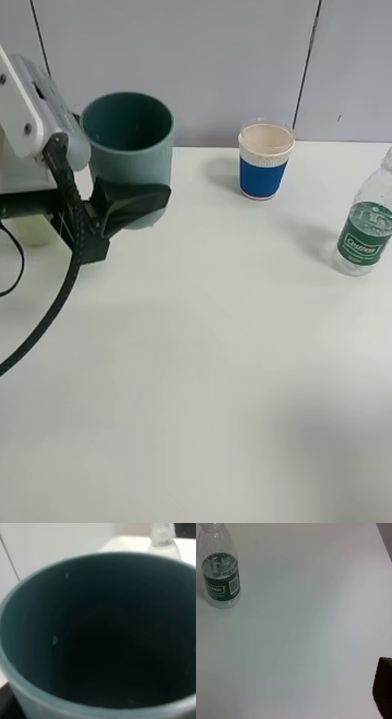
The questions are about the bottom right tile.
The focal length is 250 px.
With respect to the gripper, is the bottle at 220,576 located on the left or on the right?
Left.
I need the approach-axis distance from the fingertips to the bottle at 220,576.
28.0 centimetres.
